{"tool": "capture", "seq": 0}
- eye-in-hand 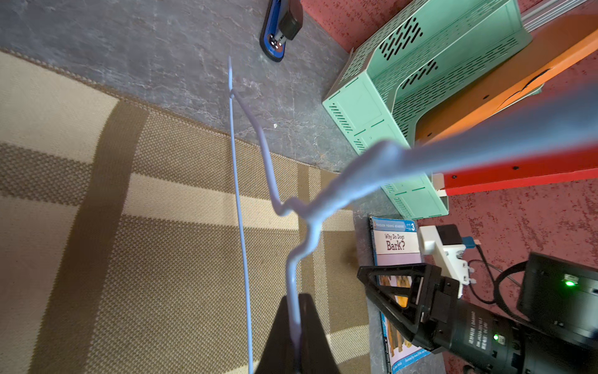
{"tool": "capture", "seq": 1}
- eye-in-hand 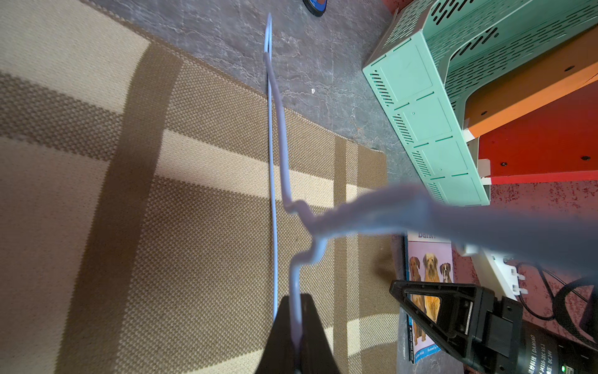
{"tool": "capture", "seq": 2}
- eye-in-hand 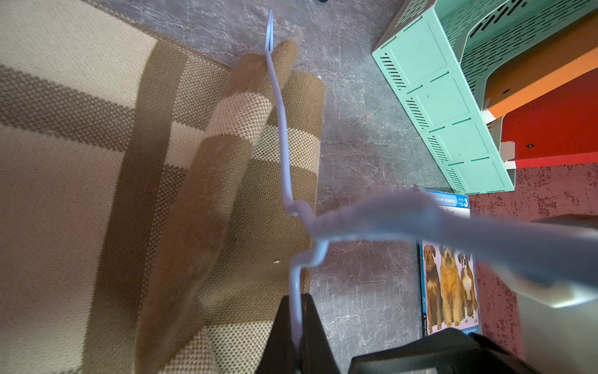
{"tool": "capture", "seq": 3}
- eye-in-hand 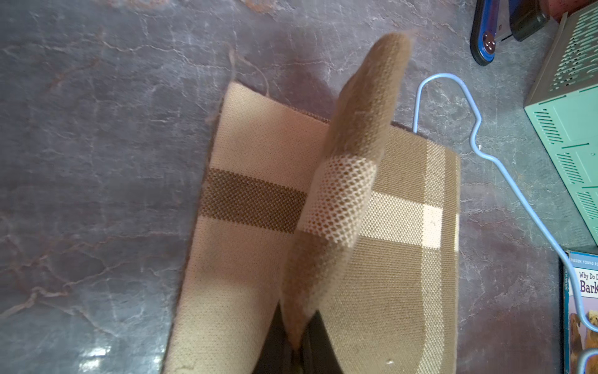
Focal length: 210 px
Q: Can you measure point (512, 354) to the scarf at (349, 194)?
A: 36.1 centimetres
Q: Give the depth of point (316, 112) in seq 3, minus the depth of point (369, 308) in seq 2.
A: -8.1 centimetres
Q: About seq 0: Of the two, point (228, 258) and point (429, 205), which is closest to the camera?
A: point (228, 258)
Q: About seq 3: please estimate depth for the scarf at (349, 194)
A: 8.6 centimetres
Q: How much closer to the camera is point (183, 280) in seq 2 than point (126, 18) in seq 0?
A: 8.7 centimetres
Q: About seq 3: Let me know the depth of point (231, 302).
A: 13.1 centimetres
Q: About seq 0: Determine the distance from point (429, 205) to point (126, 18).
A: 53.5 centimetres
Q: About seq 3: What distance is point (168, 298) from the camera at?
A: 13.0 centimetres
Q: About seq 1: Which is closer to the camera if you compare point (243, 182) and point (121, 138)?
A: point (121, 138)
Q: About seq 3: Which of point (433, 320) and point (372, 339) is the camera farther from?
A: point (433, 320)
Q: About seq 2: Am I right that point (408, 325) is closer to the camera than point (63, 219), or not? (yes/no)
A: no
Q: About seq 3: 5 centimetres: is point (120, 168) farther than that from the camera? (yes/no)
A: yes
